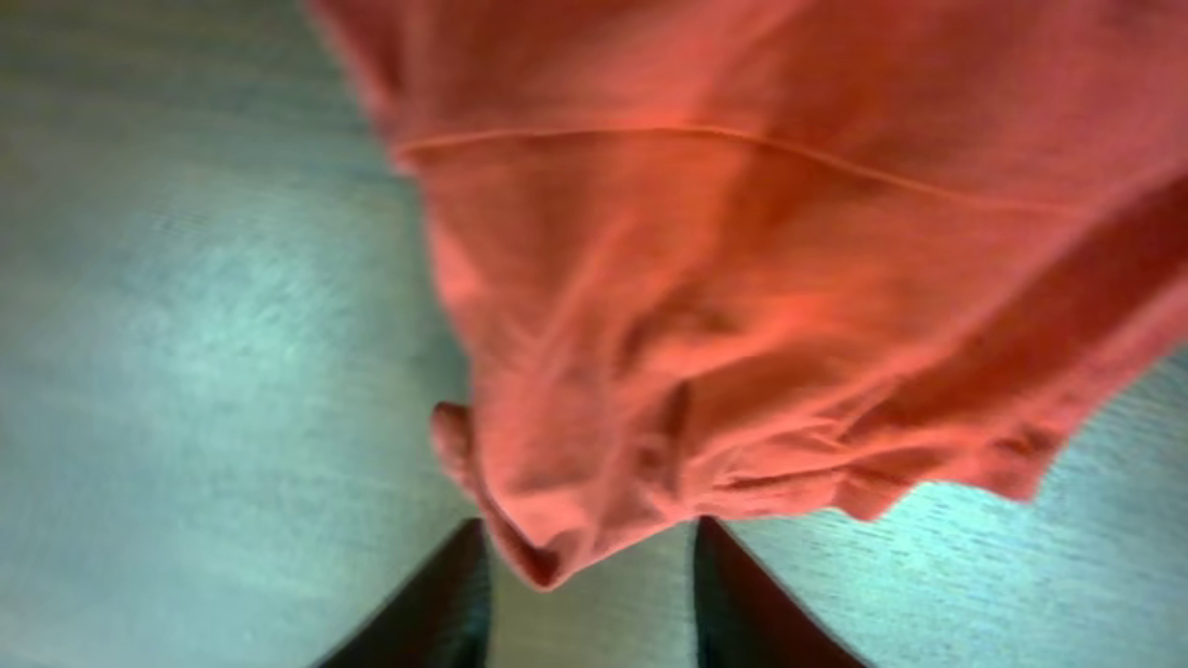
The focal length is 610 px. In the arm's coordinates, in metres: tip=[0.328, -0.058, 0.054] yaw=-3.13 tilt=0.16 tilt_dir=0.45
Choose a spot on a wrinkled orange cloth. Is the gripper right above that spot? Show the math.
Wrinkled orange cloth: at (810, 212)
Spot straight below the gripper: (624, 377)
Gap right in the image ≈ 0.033 m
Gap up in the image ≈ 0.042 m
Image right, in the arm's axes = (cos(yaw), sin(yaw)) = (cos(-3.13), sin(-3.13)) = (-1.000, -0.012)
Image up, in the arm's axes = (-sin(yaw), cos(yaw)) = (0.012, -1.000)
Move = gap right × image right + gap up × image up = 0.033 × (-1.000, -0.012) + 0.042 × (0.012, -1.000) = (-0.032, -0.042) m
Goal = tip + move = (0.328, -0.058) + (-0.032, -0.042) = (0.296, -0.100) m
Distance to move = √((-0.032)² + (-0.042)²) = 0.053 m
Lined up (within 0.02 m)? 0.053 ≥ 0.02, so no
